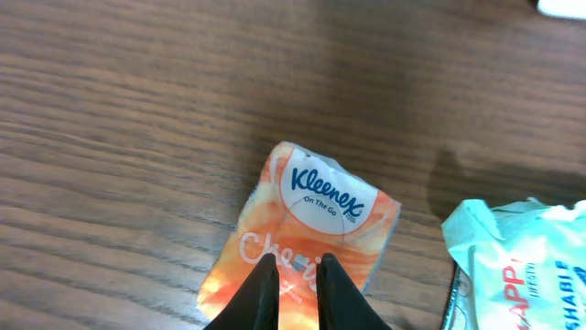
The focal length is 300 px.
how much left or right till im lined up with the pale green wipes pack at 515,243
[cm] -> right: 8.1
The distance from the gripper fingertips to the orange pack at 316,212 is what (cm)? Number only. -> 2.6
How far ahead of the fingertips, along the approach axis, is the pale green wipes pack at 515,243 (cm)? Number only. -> 1.3
